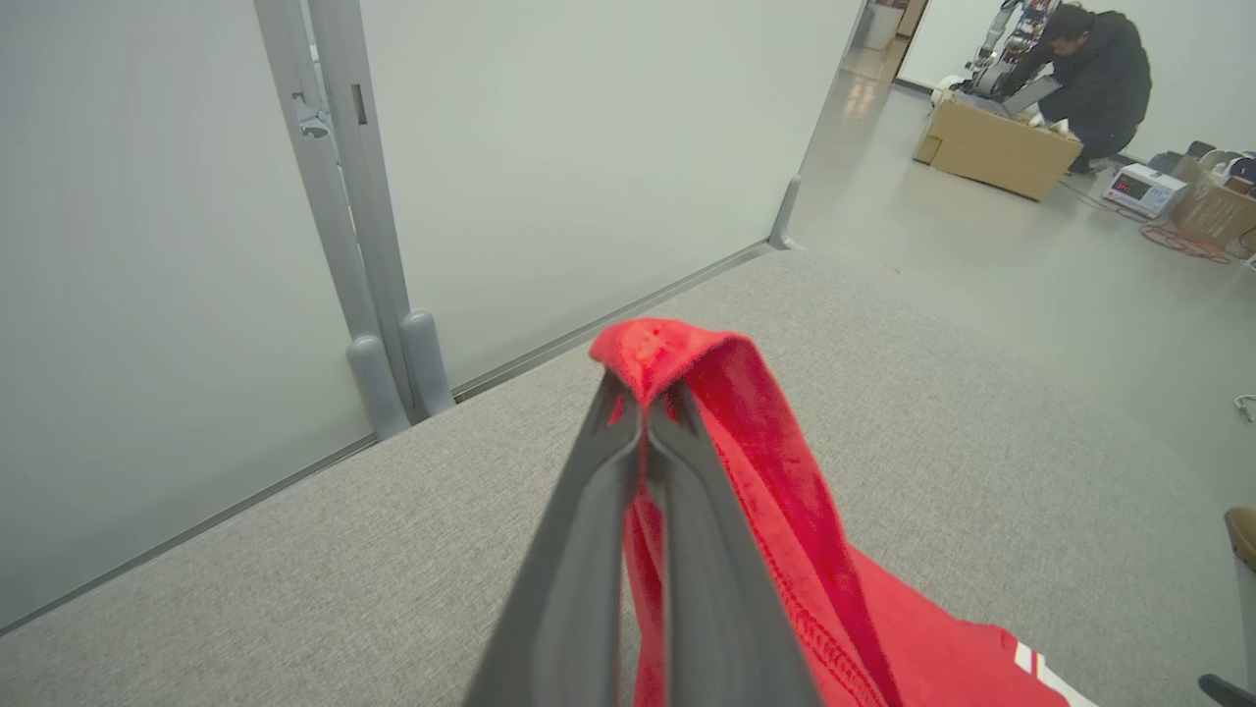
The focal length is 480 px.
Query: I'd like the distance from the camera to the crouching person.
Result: Close to 2.27 m.
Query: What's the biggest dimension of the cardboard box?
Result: My estimate is 0.61 m.
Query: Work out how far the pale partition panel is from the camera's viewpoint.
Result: 0.59 m.
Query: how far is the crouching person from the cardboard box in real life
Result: Looks like 0.85 m.
